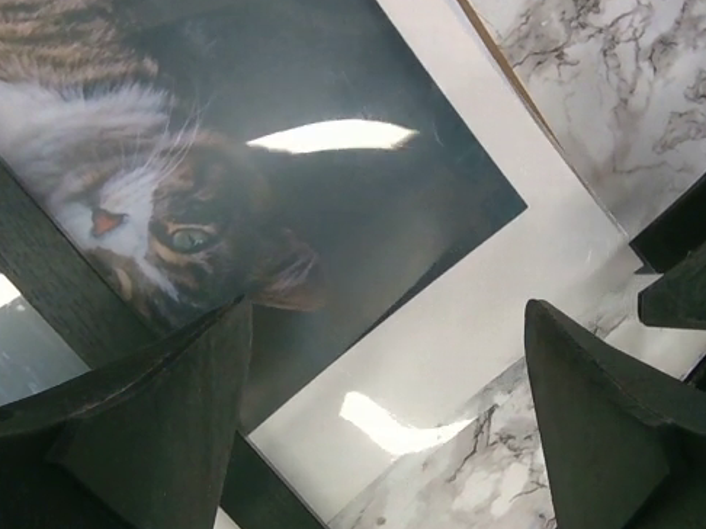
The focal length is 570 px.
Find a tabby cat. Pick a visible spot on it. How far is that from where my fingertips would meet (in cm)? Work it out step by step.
Where the fingertips would meet: pixel (387, 313), depth ≈ 14.9 cm
Tabby cat: pixel (167, 205), depth ≈ 21.3 cm
Forward = object depth - fingertip depth = 21.3 - 14.9 = 6.4 cm
Right of the fingertips ≈ -8.5 cm
Down from the fingertips ≈ -3.2 cm
Straight-line distance = √(forward² + right² + down²) = √(6.4² + (-8.5)² + (-3.2)²) = 11.1 cm
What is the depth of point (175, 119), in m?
0.215
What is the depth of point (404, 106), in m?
0.254
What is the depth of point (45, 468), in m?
0.065
